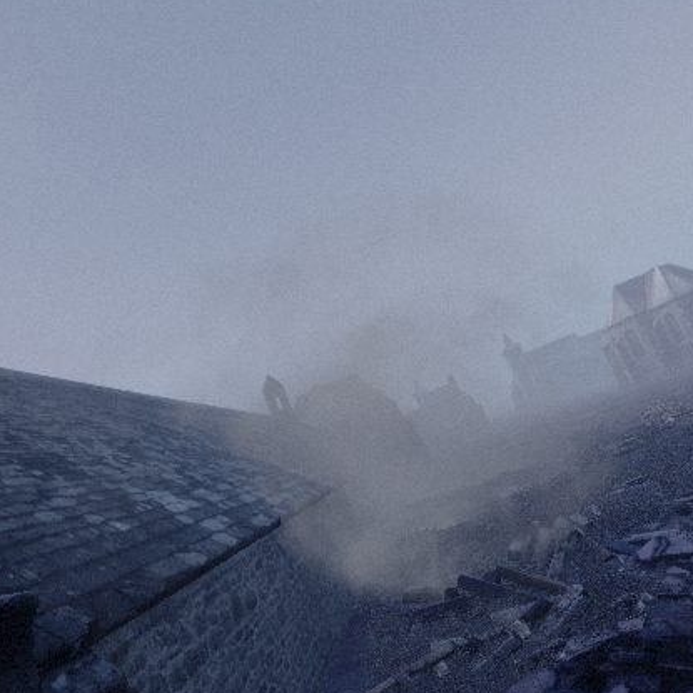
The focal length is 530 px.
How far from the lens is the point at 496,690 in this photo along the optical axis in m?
6.17

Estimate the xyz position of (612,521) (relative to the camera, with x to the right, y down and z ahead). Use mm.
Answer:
(5397, 3714, 11474)

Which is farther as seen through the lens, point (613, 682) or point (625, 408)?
point (625, 408)

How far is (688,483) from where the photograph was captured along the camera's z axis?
1289 cm

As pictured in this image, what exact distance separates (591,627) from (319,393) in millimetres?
47363

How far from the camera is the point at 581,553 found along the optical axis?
32.3ft

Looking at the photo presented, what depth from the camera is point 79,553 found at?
183 inches

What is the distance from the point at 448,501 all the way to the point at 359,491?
368 cm

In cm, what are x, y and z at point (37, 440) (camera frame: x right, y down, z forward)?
(-494, 151, 785)

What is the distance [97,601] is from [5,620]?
5.03 ft

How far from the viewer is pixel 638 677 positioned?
4.61 m

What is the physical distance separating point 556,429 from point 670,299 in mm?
32677

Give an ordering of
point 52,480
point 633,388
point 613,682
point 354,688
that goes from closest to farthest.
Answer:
point 613,682 < point 52,480 < point 354,688 < point 633,388

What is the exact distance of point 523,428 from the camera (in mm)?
66064

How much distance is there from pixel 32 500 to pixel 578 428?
36.6 metres

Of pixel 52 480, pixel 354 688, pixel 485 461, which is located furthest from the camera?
pixel 485 461

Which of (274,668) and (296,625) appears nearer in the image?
(274,668)

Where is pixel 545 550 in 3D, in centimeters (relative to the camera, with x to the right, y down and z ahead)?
(368, 391, 1024)

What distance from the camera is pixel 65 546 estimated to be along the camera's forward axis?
4.66 meters

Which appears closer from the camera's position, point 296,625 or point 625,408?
point 296,625

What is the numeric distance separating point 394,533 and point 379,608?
34.3 feet

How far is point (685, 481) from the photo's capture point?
12696 millimetres

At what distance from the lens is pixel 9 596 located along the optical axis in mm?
2573
